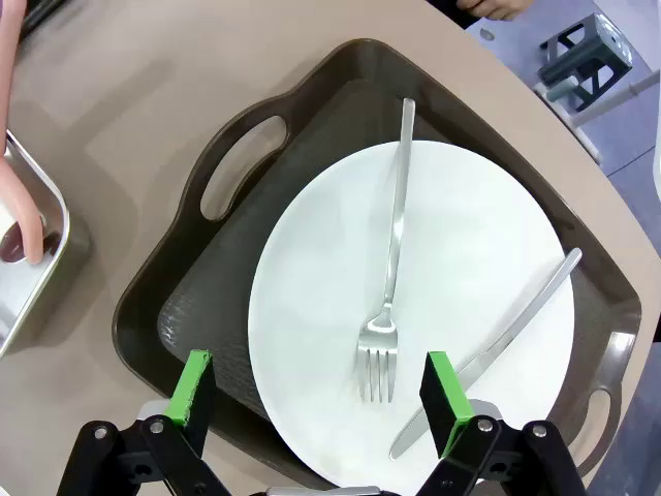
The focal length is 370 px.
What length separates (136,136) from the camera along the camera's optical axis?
233mm

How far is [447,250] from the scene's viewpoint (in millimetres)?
249

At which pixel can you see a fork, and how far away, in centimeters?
[391, 269], 23.5 centimeters

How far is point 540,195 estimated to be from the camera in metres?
0.270

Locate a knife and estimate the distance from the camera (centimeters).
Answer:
[496, 346], 24.7 centimeters

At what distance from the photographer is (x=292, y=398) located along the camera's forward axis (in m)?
0.214

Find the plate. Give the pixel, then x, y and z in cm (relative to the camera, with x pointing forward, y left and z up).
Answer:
[465,238], at (25.2, -9.4, 1.2)

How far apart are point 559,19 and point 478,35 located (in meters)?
0.738

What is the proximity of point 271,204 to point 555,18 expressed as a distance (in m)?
2.148

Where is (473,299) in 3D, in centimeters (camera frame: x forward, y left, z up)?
(24.9, -9.9, -3.1)

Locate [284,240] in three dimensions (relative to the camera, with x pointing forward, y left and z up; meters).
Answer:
(0.222, 0.028, 0.009)

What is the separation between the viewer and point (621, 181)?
1.401m

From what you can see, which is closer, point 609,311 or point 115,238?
point 115,238

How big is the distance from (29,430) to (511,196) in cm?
40.7

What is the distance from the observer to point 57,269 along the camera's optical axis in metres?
0.196

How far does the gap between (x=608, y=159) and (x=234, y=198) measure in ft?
6.078

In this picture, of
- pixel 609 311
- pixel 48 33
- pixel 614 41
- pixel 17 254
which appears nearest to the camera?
pixel 17 254

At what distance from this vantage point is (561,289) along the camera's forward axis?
0.261m

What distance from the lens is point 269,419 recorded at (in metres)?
0.229
